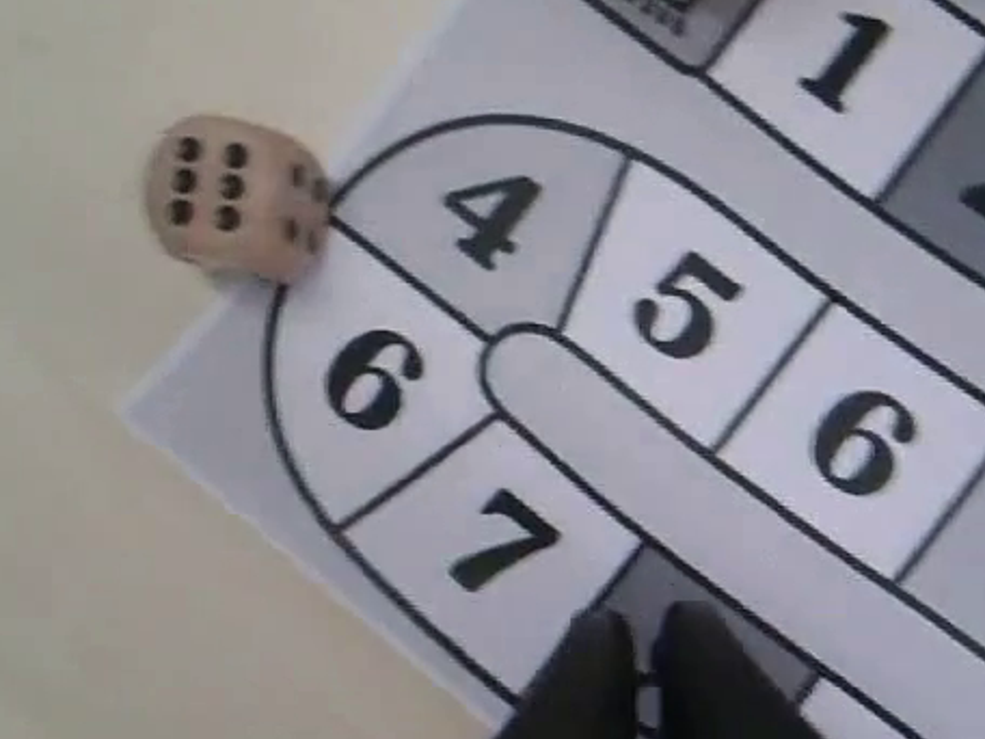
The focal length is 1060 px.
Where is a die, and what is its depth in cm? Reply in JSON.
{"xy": [238, 193], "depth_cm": 22.1}
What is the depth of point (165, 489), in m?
0.242
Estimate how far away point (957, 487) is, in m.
0.230
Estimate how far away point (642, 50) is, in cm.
24.2
